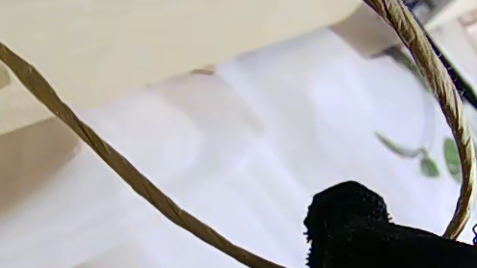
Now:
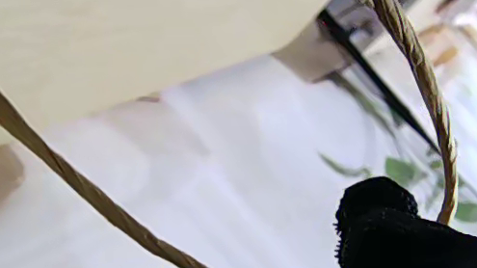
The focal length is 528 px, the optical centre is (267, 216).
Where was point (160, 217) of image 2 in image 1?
[204, 193]
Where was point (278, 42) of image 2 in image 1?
[336, 16]
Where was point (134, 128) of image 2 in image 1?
[188, 102]
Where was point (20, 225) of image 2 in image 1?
[76, 195]
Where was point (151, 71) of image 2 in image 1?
[208, 43]
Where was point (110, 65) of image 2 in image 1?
[167, 36]
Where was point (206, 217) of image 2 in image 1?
[258, 194]
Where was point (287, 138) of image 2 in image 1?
[342, 115]
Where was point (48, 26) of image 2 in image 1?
out of view
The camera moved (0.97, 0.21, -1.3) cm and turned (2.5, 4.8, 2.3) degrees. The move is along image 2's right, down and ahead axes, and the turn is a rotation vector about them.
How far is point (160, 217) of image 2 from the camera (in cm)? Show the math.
In image 1: (204, 193)
Lens distortion: small
Corrected for the turn = (204, 193) rotated by (-2.5, -4.8, -2.3) degrees = (158, 219)
Parallax in x = 158 - 160 = -2 px, too small to triangulate
Depth by eye ≈ 61.1 cm
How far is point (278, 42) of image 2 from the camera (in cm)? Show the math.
In image 1: (336, 16)
Lens distortion: small
Corrected for the turn = (336, 16) rotated by (-2.5, -4.8, -2.3) degrees = (283, 42)
Parallax in x = 283 - 278 = 5 px, too small to triangulate
Depth by eye ≈ 90.0 cm
